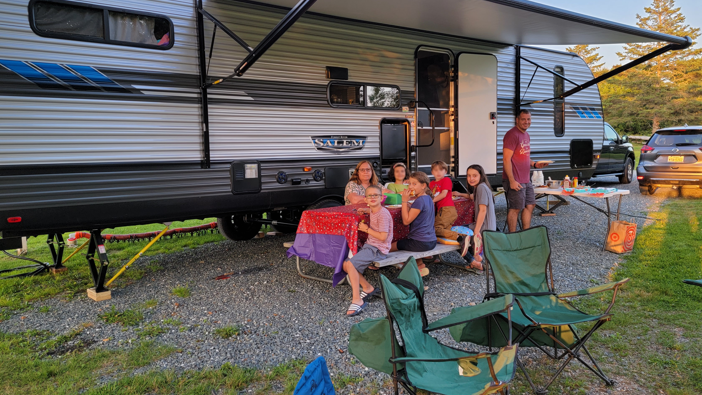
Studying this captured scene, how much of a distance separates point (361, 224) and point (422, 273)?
96 cm

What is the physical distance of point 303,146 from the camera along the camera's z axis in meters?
5.46

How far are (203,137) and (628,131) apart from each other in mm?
32854

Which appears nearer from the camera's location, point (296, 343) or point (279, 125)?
point (296, 343)

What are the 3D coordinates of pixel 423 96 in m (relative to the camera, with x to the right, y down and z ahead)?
(1.13, -1.57, 7.61)

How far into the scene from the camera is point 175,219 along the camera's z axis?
471 centimetres

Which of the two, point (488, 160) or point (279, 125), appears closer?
point (279, 125)

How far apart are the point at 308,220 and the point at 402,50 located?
2.81m

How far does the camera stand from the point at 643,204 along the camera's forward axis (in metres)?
9.54

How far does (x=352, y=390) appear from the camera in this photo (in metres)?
2.91

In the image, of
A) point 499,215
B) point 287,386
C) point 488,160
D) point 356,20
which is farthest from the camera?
point 499,215

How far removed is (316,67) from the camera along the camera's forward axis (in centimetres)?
551

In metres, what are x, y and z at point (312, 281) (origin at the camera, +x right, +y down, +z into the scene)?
(-0.41, 0.88, 5.12)

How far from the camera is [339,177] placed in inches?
228

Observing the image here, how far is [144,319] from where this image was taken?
4.14m

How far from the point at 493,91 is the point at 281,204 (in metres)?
3.87

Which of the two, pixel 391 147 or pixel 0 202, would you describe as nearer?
pixel 0 202

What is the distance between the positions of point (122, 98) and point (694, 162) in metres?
10.4

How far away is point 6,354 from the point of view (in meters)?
3.43

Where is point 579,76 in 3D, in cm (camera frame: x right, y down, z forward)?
(407, -217, 876)

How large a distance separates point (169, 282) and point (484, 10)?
4.41m

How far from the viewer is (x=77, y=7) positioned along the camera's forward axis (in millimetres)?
4152

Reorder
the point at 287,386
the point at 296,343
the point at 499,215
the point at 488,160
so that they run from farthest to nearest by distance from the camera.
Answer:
the point at 499,215, the point at 488,160, the point at 296,343, the point at 287,386
